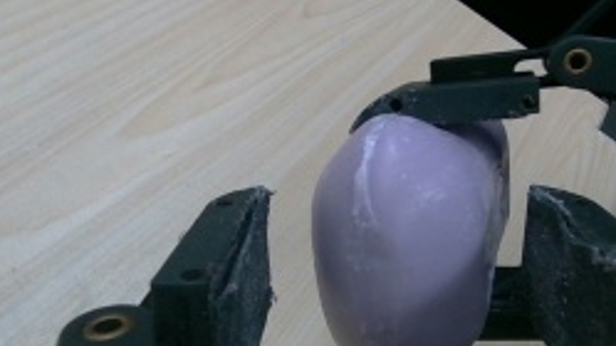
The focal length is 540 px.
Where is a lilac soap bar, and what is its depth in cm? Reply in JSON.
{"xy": [411, 189], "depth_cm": 9.1}
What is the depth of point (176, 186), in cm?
23.5
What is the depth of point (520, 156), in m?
0.339
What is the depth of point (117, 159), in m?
0.233
